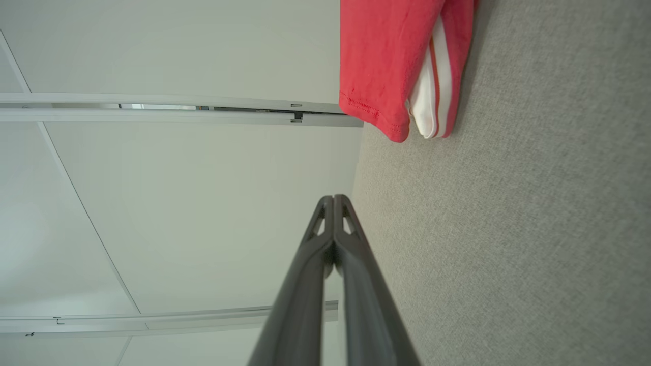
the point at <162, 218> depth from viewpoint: 35.9 in.
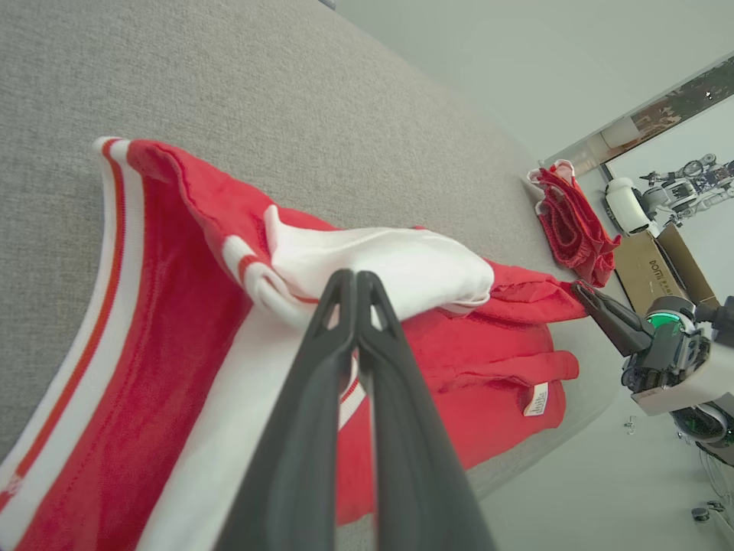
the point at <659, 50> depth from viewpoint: 38.9 in.
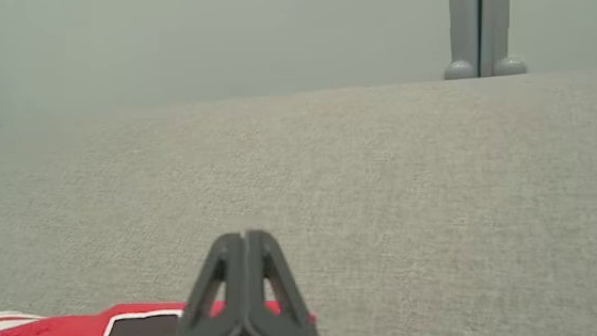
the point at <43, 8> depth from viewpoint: 36.1 in.
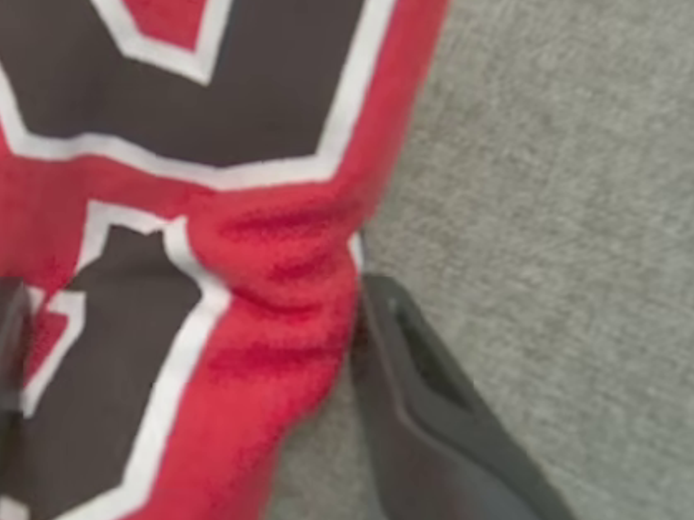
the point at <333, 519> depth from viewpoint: 3.9 in.
